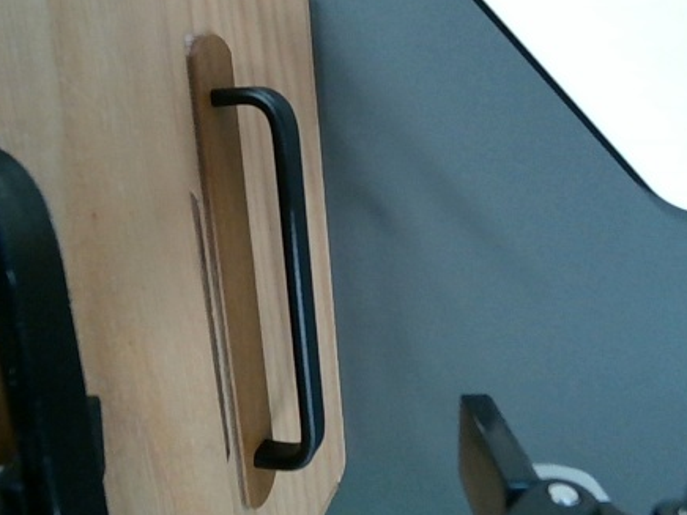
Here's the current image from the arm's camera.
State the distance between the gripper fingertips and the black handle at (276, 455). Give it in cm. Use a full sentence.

Measured at the fingertips, my distance to the black handle at (276, 455) is 13.2 cm.

